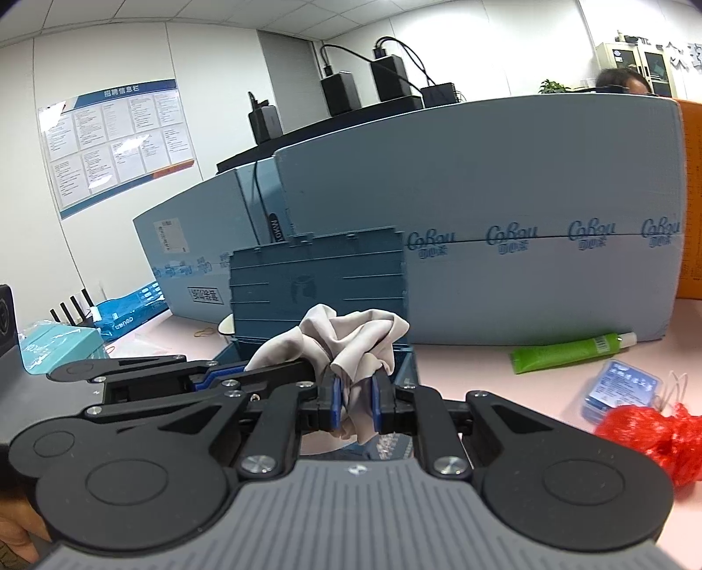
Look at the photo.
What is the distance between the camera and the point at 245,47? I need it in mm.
2509
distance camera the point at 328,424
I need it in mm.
95
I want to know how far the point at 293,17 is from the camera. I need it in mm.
2590
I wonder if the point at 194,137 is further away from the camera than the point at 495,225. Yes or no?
yes
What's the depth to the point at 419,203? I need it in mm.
331
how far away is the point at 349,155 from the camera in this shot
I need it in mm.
337
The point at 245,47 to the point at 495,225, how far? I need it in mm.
3513
